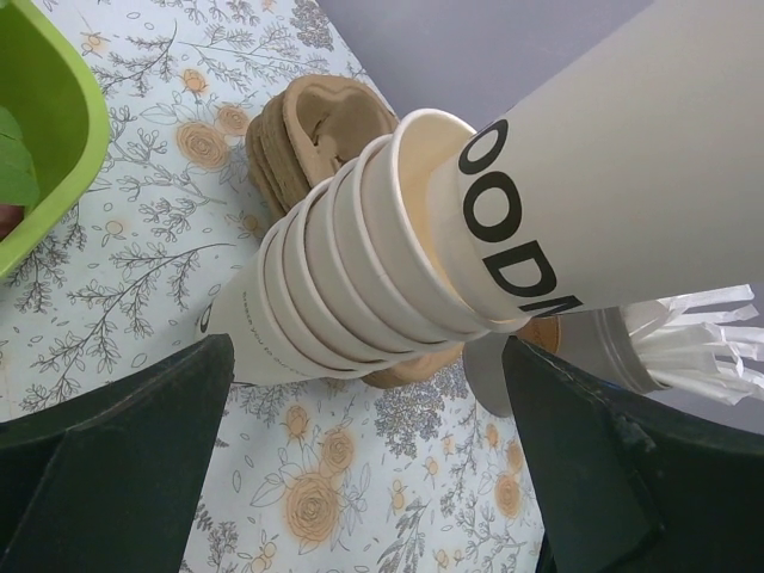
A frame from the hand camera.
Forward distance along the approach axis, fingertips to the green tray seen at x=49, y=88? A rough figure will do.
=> 0.13 meters.
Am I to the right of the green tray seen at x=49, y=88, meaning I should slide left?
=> Yep.
